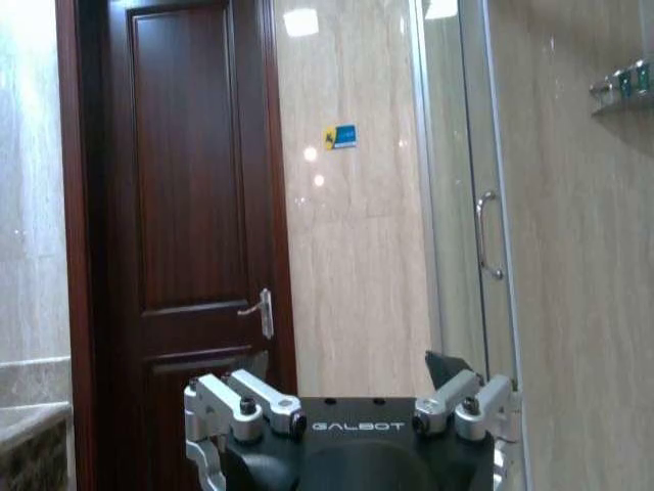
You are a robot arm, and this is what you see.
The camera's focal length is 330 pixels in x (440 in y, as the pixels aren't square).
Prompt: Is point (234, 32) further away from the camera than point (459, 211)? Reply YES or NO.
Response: YES

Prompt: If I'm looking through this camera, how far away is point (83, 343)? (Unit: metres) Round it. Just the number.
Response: 1.3

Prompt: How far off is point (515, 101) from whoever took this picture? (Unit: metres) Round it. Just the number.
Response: 1.3

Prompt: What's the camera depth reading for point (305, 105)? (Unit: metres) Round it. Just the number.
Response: 1.3

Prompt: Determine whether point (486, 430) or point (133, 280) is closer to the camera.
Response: point (486, 430)

